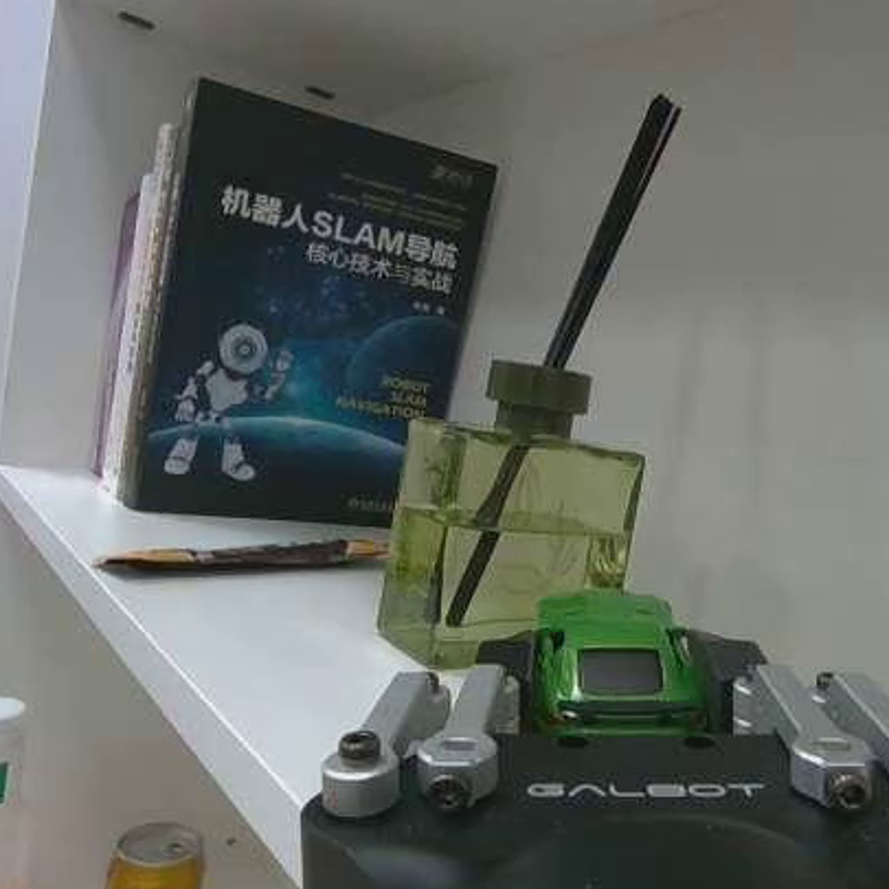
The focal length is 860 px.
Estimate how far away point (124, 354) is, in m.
0.58
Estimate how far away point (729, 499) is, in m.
0.42
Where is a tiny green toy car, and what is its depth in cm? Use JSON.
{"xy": [615, 674], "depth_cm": 18.7}
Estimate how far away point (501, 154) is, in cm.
58.5
